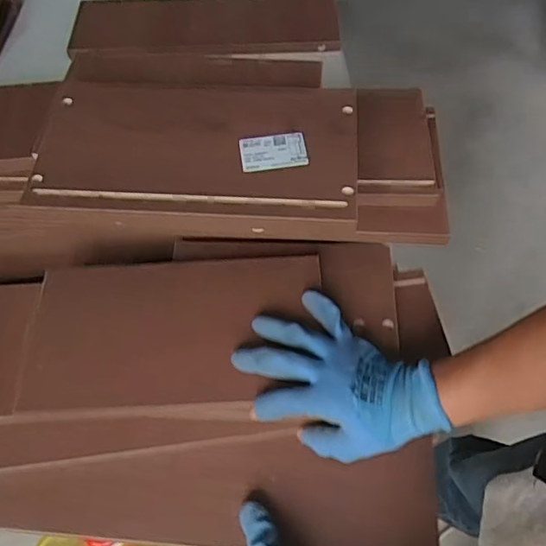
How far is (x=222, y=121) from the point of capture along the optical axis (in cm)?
51.7

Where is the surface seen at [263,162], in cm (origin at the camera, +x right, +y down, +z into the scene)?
(-0.8, -10.2, 49.8)

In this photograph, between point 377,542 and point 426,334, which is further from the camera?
point 426,334

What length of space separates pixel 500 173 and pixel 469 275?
1.165 ft

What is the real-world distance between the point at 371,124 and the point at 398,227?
0.13 m

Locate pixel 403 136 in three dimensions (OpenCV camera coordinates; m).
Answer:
(0.153, -0.161, 0.634)

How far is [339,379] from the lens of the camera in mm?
485

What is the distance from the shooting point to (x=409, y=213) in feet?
1.91

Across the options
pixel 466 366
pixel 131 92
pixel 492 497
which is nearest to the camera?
pixel 466 366

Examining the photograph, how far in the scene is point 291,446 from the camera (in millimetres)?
524

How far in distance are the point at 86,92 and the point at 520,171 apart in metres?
1.59

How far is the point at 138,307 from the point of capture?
22.72 inches

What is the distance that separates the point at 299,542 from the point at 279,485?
0.05 meters

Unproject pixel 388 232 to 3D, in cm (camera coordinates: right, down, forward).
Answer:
(12.6, -4.4, 58.8)

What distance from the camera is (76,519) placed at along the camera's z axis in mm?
499

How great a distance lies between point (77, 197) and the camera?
1.591 ft

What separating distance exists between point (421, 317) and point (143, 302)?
30.5 centimetres

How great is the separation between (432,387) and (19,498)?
39.2 cm

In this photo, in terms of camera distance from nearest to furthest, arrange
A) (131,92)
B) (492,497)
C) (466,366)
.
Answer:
1. (466,366)
2. (492,497)
3. (131,92)

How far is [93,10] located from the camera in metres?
0.94

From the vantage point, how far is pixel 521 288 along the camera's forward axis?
170.0 centimetres

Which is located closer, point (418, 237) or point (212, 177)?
point (212, 177)

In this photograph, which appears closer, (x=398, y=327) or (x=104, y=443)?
(x=104, y=443)
